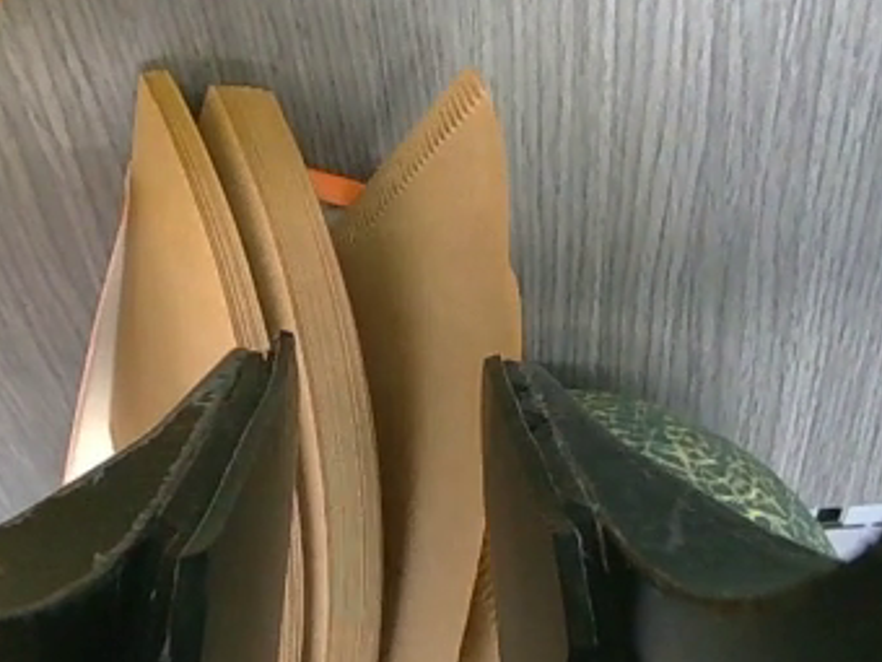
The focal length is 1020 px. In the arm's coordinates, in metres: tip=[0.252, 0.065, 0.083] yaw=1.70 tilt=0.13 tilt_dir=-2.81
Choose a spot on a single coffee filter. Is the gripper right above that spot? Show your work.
Single coffee filter: at (434, 276)
Going straight down, the gripper lands at: (393, 213)
Offset right in the picture ~ 0.008 m
Offset up in the picture ~ -0.002 m
Picture right, in the arm's axes = (cos(yaw), sin(yaw)) = (cos(1.70), sin(1.70)) = (-0.129, 0.992)
Picture up, in the arm's axes = (-sin(yaw), cos(yaw)) = (-0.992, -0.129)
Move = offset right * picture right + offset up * picture up = 0.008 * (-0.129, 0.992) + (-0.002) * (-0.992, -0.129) = (0.001, 0.008) m
Goal = tip + move = (0.252, 0.065) + (0.001, 0.008) = (0.253, 0.073) m
Distance to move = sqrt(0.001**2 + 0.008**2) = 0.008 m
Lined up (within 0.02 m)? 0.008 < 0.02, so yes
